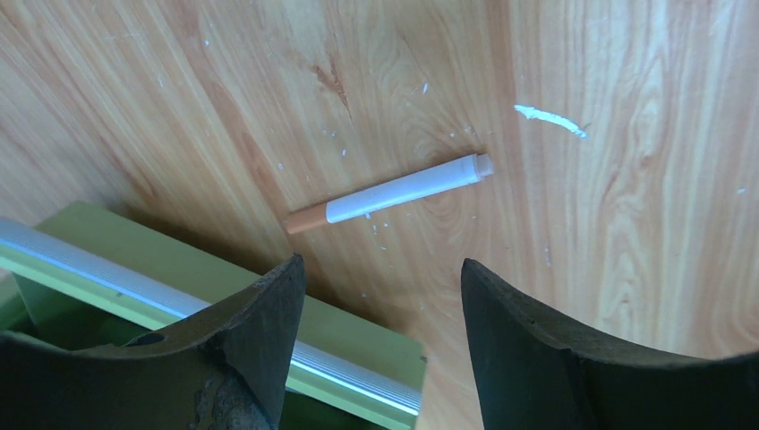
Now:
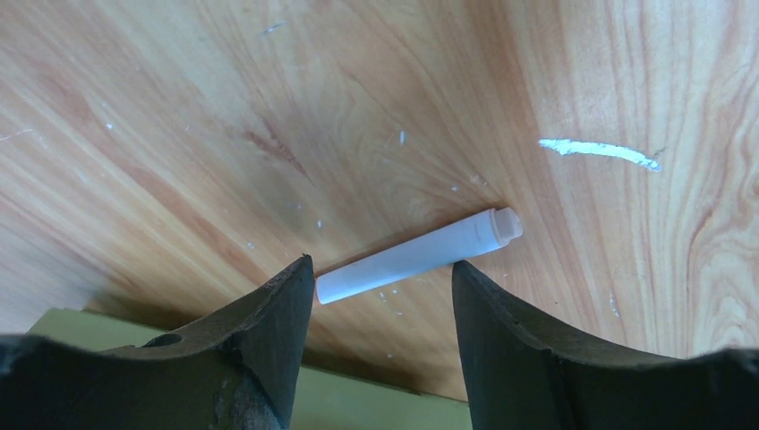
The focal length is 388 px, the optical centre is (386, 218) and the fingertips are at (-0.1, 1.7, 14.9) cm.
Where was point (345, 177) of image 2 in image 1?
[376, 114]
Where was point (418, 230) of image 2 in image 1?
[417, 166]
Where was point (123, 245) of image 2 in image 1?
[166, 152]
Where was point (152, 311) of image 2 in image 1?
[160, 225]
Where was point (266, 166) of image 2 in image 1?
[319, 95]
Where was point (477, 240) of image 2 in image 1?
[460, 180]
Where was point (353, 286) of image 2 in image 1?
[353, 215]
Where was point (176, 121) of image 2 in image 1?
[263, 48]
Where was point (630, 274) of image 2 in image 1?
[561, 226]
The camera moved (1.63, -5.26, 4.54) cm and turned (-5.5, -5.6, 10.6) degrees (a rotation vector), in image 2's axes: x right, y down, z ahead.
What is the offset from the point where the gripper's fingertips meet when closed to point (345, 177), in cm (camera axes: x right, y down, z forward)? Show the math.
Match in image 1: (376, 114)
Lens distortion: small
Corrected for the turn = (376, 114) rotated by (5.5, 5.6, -10.6) degrees = (391, 73)
Parallax in y = 73 - 177 = -104 px
Pixels from centre = 73 - 218 = -145 px
Depth = (focal length * move down - pixels from centre * move ahead) / parallax = (388 * (-5.26) - (-145) * 4.54) / (-104) = (-2040.88 - (-658.3)) / (-104) = -1382.58 / (-104) = 13.3 cm
Right of the camera = (x - centre x) * depth / focal length = (345 - 386) * 13.3 / 388 = -1.4 cm
Down from the camera = (y - centre y) * depth / focal length = (177 - 218) * 13.3 / 388 = -1.4 cm
Offset = (right, down, depth) - fingertips = (-1.4, -1.4, 13.3) - (-0.1, 1.7, 14.9) = (-1.3, -3.1, -1.6) cm
If I closed now, would that point be between the fingertips? no
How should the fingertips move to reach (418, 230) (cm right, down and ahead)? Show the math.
Match in image 1: (417, 166)
Lens distortion: small
Corrected for the turn = (417, 166) rotated by (5.5, 5.6, -10.6) degrees = (442, 118)
Parallax in y = 118 - 230 = -112 px
Pixels from centre = 118 - 218 = -100 px
Depth = (focal length * move down - pixels from centre * move ahead) / parallax = (388 * (-5.26) - (-100) * 4.54) / (-112) = (-2040.88 - (-454)) / (-112) = -1586.88 / (-112) = 14.2 cm
Right of the camera = (x - centre x) * depth / focal length = (418 - 386) * 14.2 / 388 = 1.2 cm
Down from the camera = (y - centre y) * depth / focal length = (230 - 218) * 14.2 / 388 = 0.4 cm
Offset = (right, down, depth) - fingertips = (1.2, 0.4, 14.2) - (-0.1, 1.7, 14.9) = (1.3, -1.3, -0.7) cm
If I closed now, would that point be between the fingertips? maybe
